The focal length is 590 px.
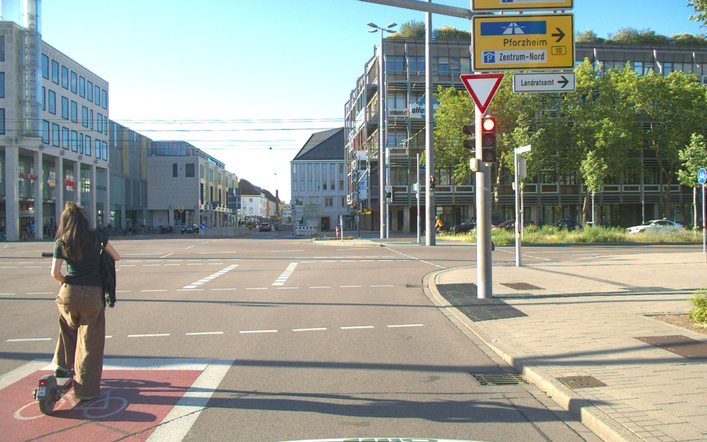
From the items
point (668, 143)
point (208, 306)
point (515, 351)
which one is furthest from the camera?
point (668, 143)

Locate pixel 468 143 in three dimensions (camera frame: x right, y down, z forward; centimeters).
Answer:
(1117, -714, 6054)

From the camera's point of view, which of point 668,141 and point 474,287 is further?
point 668,141

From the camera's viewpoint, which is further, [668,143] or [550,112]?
[550,112]

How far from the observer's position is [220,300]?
35.8 feet

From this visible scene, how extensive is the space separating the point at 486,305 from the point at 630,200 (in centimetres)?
6587

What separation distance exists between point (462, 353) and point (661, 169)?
71757mm

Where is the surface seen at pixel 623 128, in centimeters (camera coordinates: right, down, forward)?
(2531, -811, 5694)

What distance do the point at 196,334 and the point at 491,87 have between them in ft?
22.6

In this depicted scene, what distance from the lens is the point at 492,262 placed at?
20173mm

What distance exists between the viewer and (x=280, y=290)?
12.4 meters

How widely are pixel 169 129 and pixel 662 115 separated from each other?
174ft

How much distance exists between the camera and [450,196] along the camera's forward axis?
67.5m

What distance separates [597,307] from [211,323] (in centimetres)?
596

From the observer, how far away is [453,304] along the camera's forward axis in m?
10.6

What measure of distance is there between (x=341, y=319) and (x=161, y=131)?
3020 centimetres

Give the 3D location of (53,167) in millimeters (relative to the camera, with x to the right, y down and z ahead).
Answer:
(-38960, -6024, 75836)

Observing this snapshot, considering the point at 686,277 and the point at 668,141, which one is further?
the point at 668,141

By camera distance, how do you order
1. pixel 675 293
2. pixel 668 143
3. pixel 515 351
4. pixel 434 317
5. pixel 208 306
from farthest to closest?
pixel 668 143, pixel 675 293, pixel 208 306, pixel 434 317, pixel 515 351

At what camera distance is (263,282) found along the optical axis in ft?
45.5

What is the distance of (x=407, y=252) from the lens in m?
25.0

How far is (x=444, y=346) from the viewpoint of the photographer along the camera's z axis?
718 cm

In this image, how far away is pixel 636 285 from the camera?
1252cm
